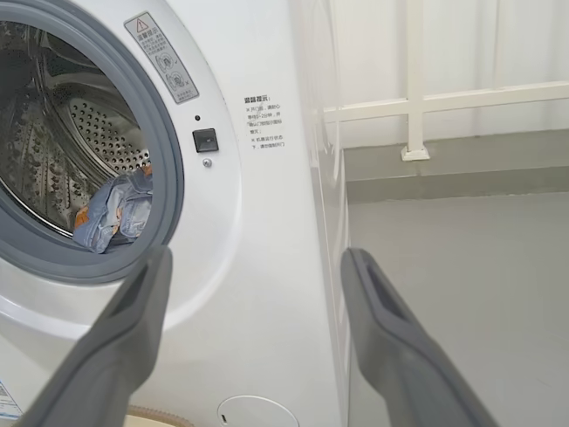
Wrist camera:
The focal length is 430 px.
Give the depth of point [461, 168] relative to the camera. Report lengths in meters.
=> The depth is 1.217 m.
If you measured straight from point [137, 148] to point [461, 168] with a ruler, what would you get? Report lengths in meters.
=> My estimate is 0.865 m.
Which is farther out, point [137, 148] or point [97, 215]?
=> Point [137, 148] sits farther back.
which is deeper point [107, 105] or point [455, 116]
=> Point [455, 116] is further.
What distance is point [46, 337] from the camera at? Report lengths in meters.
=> Close to 0.543 m.
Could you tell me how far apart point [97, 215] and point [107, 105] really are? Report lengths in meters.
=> 0.303 m or so.
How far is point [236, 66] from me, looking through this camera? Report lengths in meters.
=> I'd estimate 0.346 m.
